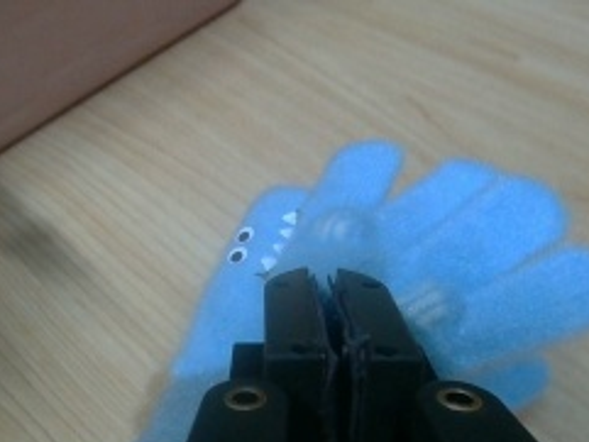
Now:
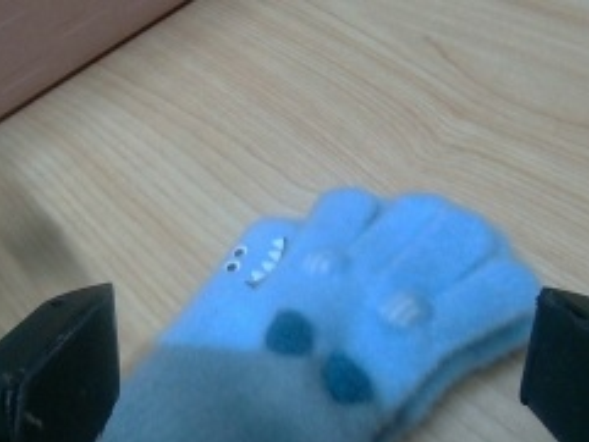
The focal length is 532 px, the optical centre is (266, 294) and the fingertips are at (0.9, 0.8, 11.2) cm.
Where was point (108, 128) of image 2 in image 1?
[100, 176]
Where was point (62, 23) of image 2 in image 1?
[49, 66]
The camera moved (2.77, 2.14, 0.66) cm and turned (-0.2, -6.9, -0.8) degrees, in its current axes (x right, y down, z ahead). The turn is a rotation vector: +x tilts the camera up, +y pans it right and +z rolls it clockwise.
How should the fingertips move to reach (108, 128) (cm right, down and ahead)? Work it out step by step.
Same point in image 1: (100, 176)
Lens distortion: small
Without the rotation = (100, 176) rotated by (0.2, 6.9, 0.8) degrees = (170, 176)
Shift in x = 170 - 108 = 62 px
Pixels from centre = 170 - 266 = -96 px
Depth = (focal length * move right - pixels from centre * move ahead) / shift = (532 * 2.77 - (-96) * 0.66) / 62 = (1473.64 - (-63.36)) / 62 = 1537 / 62 = 24.8 cm
Right of the camera = (x - centre x) * depth / focal length = (108 - 266) * 24.8 / 532 = -7.4 cm
Down from the camera = (y - centre y) * depth / focal length = (128 - 294) * 24.8 / 532 = -7.7 cm
Offset = (right, down, depth) - fingertips = (-7.4, -7.7, 24.8) - (0.9, 0.8, 11.2) = (-8.3, -8.5, 13.6) cm
Is that point where the fingertips would close? no
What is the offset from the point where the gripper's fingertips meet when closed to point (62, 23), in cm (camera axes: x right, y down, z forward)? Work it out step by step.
Same point in image 1: (49, 66)
Lens distortion: small
Without the rotation = (49, 66) rotated by (0.2, 6.9, 0.8) degrees = (123, 70)
Shift in x = 123 - 62 = 61 px
Pixels from centre = 123 - 266 = -143 px
Depth = (focal length * move right - pixels from centre * move ahead) / shift = (532 * 2.77 - (-143) * 0.66) / 61 = (1473.64 - (-94.38)) / 61 = 1568.02 / 61 = 25.7 cm
Right of the camera: about -9.9 cm
Down from the camera: about -13.3 cm
Offset = (right, down, depth) - fingertips = (-9.9, -13.3, 25.7) - (0.9, 0.8, 11.2) = (-10.8, -14.1, 14.5) cm
Is that point where the fingertips would close? no
